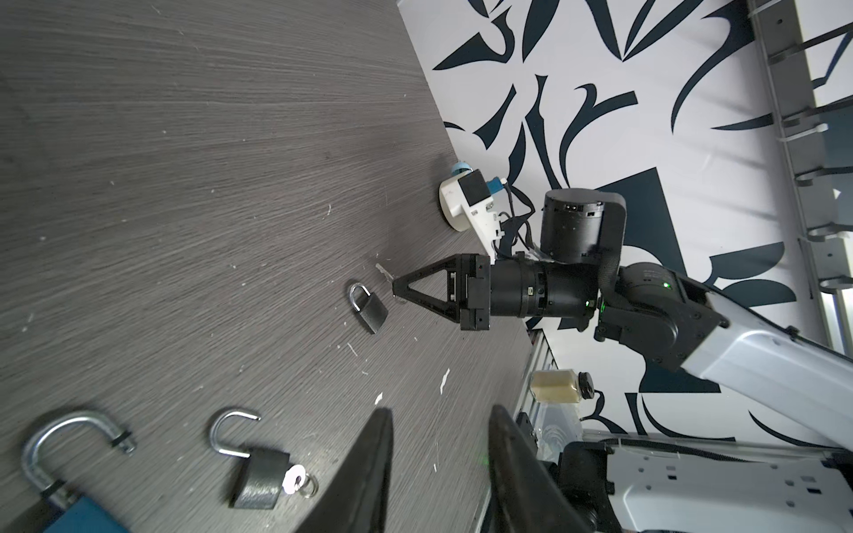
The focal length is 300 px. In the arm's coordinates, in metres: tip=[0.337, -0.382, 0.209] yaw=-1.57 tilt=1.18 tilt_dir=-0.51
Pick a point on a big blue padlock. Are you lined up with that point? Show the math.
Big blue padlock: pixel (84, 517)
Going straight down, the gripper lands at: (218, 423)
Offset right in the image ≈ -0.048 m
Offset up in the image ≈ -0.037 m
Image right, in the arm's axes = (cos(yaw), sin(yaw)) = (cos(-1.57), sin(-1.57)) = (0.001, -1.000)
Image up, in the arm's axes = (-sin(yaw), cos(yaw)) = (1.000, 0.001)
Move = offset right × image right + offset up × image up = -0.048 × (0.001, -1.000) + (-0.037) × (1.000, 0.001) = (-0.037, 0.048) m
Target = tip + move = (0.337, -0.382) + (-0.037, 0.048) = (0.300, -0.334) m
Distance to move = √((-0.037)² + 0.048²) = 0.061 m
Lined up (within 0.02 m)? 0.061 ≥ 0.02, so no
